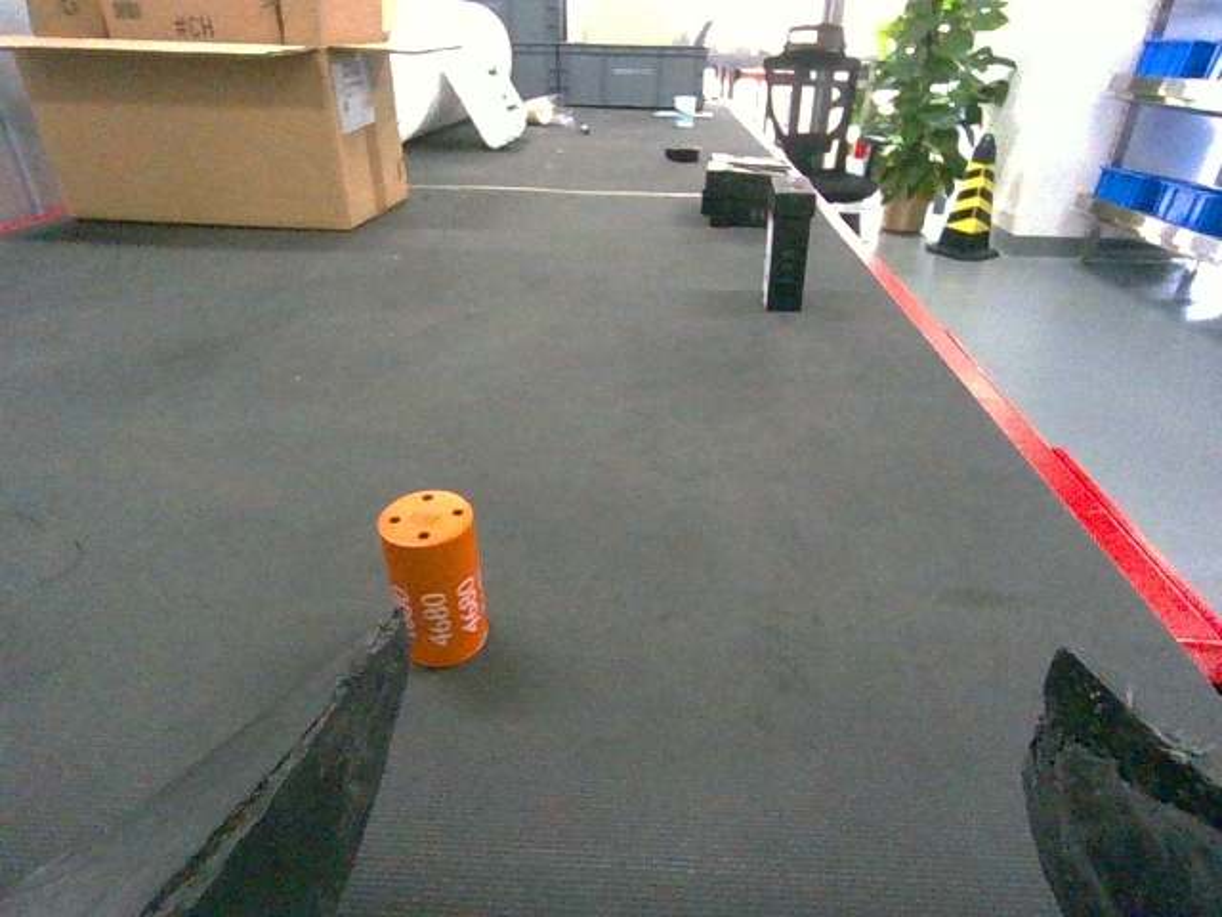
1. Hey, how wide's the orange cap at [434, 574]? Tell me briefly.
I'd say 0.042 m.
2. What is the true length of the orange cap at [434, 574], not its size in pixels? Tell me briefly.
close to 0.090 m
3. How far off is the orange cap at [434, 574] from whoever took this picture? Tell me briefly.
Depth: 0.358 m.
